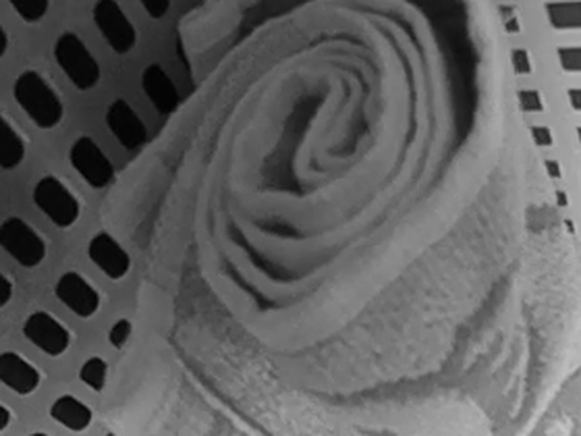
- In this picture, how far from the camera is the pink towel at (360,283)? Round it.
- about 9 cm
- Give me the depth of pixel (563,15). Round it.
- about 11 cm
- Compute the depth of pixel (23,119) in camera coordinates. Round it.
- about 11 cm
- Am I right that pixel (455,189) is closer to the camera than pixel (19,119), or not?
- yep
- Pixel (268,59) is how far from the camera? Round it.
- about 11 cm
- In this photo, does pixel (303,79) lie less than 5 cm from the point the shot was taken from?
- nope
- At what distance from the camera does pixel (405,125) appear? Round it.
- about 9 cm
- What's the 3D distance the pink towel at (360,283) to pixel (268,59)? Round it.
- about 4 cm
